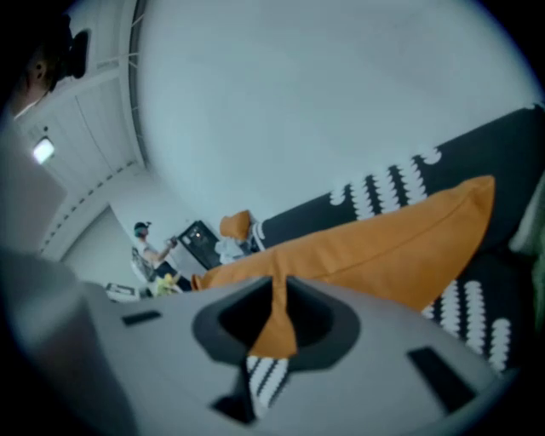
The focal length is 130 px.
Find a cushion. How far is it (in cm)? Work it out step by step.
Position in the image: (235, 226)
Opposite edges: (235, 215), (235, 238)
Size in the image = 238 − 215 = 23 px
Physical size ≈ 14.3 cm
Depth = focal length × physical size ÷ size in the image = 130 × 14.3 ÷ 23 = 80.8 cm
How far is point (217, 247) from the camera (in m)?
0.836
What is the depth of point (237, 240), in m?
0.793
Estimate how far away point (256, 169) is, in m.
0.533
